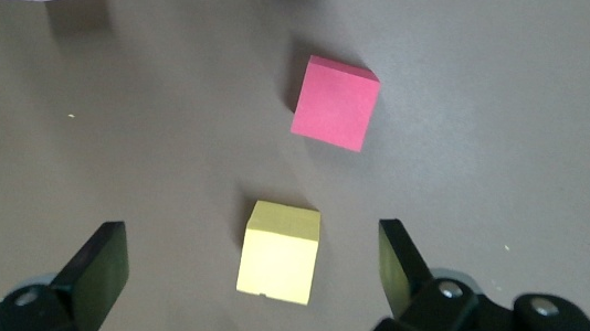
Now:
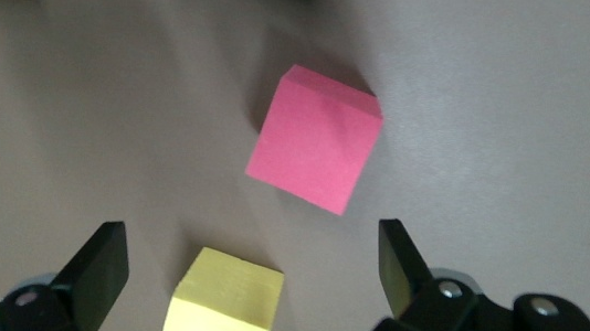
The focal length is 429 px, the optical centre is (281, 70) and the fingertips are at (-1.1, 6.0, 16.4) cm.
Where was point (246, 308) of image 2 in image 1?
[299, 231]
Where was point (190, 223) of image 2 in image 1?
[245, 184]
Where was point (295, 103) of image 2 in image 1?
[319, 79]
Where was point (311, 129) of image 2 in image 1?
[332, 95]
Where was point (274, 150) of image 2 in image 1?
[308, 113]
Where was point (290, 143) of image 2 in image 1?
[319, 107]
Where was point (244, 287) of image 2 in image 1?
[294, 220]
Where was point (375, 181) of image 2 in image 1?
[378, 132]
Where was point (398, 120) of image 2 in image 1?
[389, 86]
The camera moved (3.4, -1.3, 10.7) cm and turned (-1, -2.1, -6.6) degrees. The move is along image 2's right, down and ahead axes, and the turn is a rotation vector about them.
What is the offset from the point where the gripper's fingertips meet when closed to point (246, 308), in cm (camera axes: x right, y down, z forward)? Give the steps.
Match in image 1: (299, 231)
Lens distortion: small
Without the rotation = (299, 231) rotated by (1, 2.1, 6.6) degrees = (296, 225)
Shift in y = 225 - 308 = -83 px
Pixels from centre = 225 - 70 = 155 px
Depth = (focal length · move down - pixels from centre · move ahead) / shift = (429 · (-1.3) - 155 · 10.7) / (-83) = (-557.7 - 1658.5) / (-83) = -2216.2 / (-83) = 26.7 cm
Right of the camera ≈ -2.2 cm
Down from the camera ≈ 15.0 cm
From the fingertips = (right, down, depth) - fingertips = (-2.2, 15.0, 26.7) - (-1.1, 6.0, 16.4) = (-1.1, 9.0, 10.3) cm
If I closed now, would that point be between the fingertips? no
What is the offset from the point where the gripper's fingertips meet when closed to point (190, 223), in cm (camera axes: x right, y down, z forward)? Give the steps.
Match in image 1: (245, 184)
Lens distortion: small
Without the rotation = (245, 184) rotated by (1, 2.1, 6.6) degrees = (249, 172)
Shift in x = 249 - 190 = 59 px
Pixels from centre = 249 - 281 = -32 px
Depth = (focal length · move right - pixels from centre · move ahead) / shift = (429 · 3.4 - (-32) · 10.7) / 59 = (1458.6 - (-342.4)) / 59 = 1801 / 59 = 30.5 cm
Right of the camera = (x - centre x) · depth / focal length = (190 - 281) · 30.5 / 429 = -6.5 cm
Down from the camera = (y - centre y) · depth / focal length = (223 - 70) · 30.5 / 429 = 10.9 cm
From the fingertips = (right, down, depth) - fingertips = (-6.5, 10.9, 30.5) - (-1.1, 6.0, 16.4) = (-5.4, 4.9, 14.1) cm
If I closed now, would that point be between the fingertips? no
